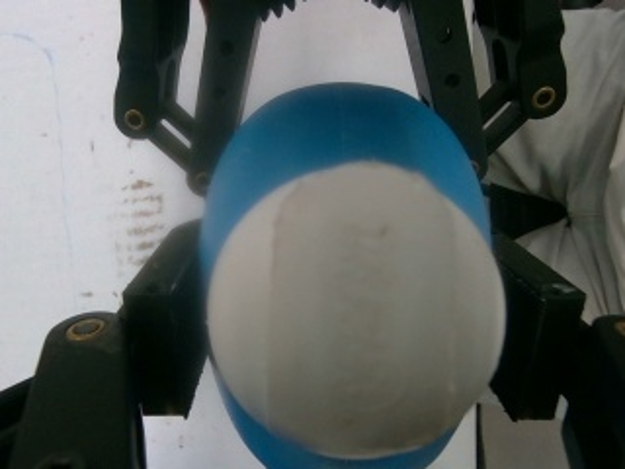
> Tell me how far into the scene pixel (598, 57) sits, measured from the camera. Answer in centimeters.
40.3cm
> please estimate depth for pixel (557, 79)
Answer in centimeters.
9.7cm
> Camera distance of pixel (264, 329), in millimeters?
65mm
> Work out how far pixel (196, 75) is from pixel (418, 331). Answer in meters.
0.284m
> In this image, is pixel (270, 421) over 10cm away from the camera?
no
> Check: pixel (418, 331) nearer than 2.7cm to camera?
no
